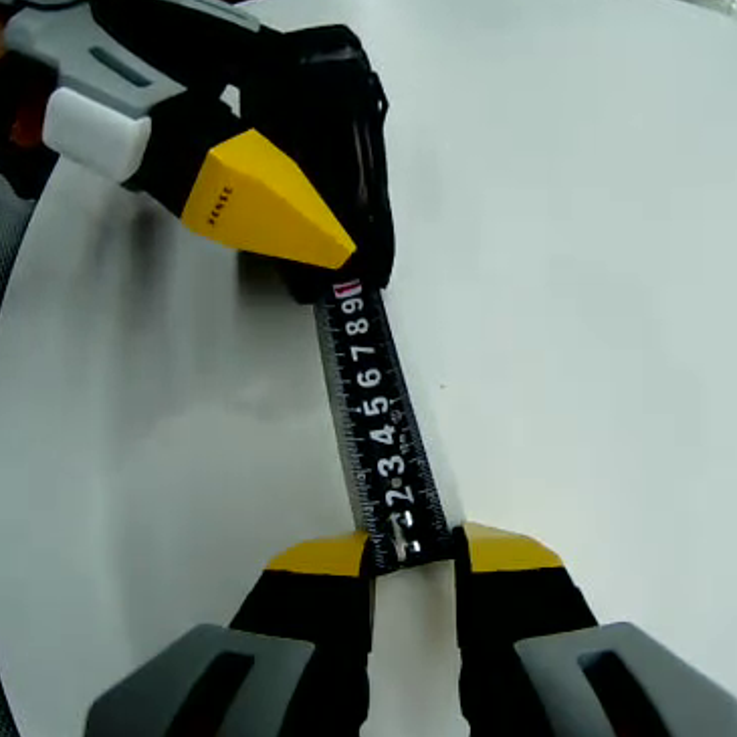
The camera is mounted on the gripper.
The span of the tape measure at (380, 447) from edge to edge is 2.3 cm.
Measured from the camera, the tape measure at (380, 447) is 12.4 cm away.
